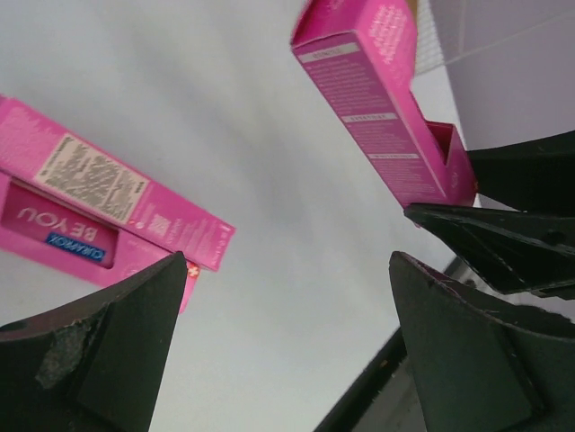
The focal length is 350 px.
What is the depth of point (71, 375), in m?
0.073
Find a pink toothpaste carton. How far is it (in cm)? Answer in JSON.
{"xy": [42, 229], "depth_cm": 19.6}
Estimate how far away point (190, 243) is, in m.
0.247
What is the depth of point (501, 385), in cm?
7.1
